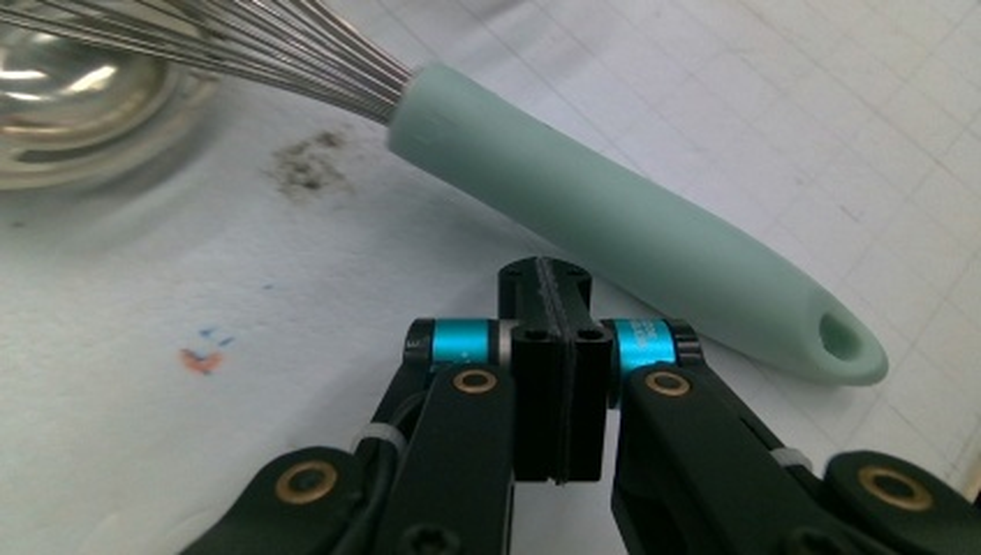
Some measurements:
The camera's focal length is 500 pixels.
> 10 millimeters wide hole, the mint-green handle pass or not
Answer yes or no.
no
